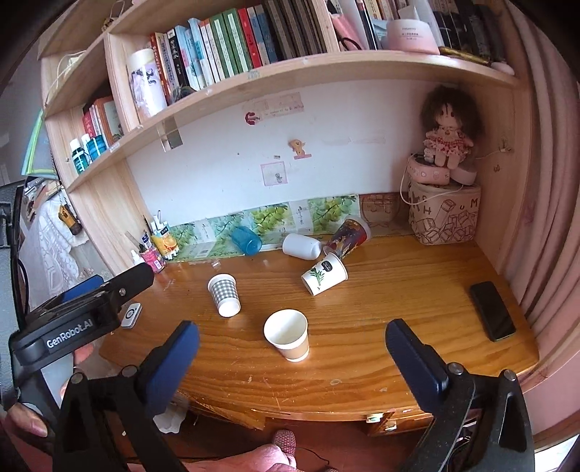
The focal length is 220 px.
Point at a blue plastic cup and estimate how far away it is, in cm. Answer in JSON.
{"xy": [244, 238], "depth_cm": 66.2}
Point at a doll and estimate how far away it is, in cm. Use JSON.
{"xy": [450, 117], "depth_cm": 35.7}
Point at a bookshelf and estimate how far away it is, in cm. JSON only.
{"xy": [105, 195], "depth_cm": 54.6}
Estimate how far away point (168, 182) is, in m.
0.678
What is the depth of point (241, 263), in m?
0.660
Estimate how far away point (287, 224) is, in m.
0.727
